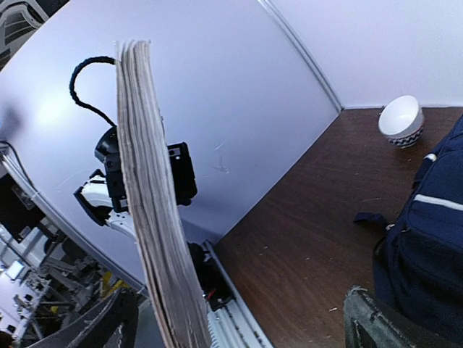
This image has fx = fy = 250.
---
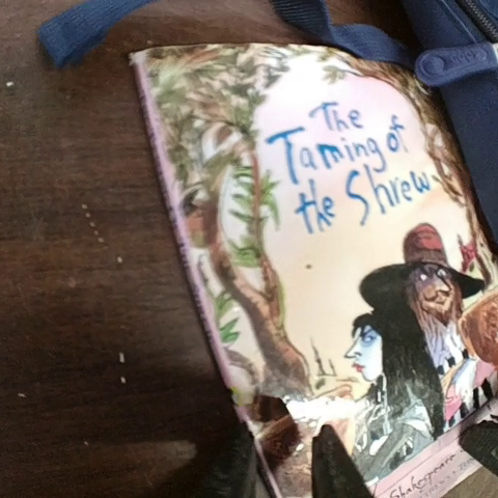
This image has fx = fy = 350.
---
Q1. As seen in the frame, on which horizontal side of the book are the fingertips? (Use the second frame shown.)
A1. Left.

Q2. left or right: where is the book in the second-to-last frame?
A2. Left.

